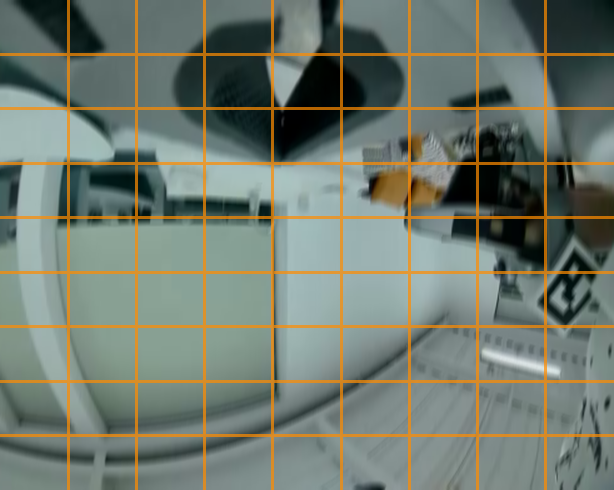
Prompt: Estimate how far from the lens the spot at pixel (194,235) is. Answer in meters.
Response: 0.98

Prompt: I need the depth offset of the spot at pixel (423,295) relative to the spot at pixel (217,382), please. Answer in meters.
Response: 1.34

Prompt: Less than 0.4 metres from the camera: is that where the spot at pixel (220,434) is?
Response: Nope

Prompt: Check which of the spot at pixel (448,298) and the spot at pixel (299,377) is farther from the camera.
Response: spot at pixel (448,298)

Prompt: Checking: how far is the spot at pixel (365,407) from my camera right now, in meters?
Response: 1.47

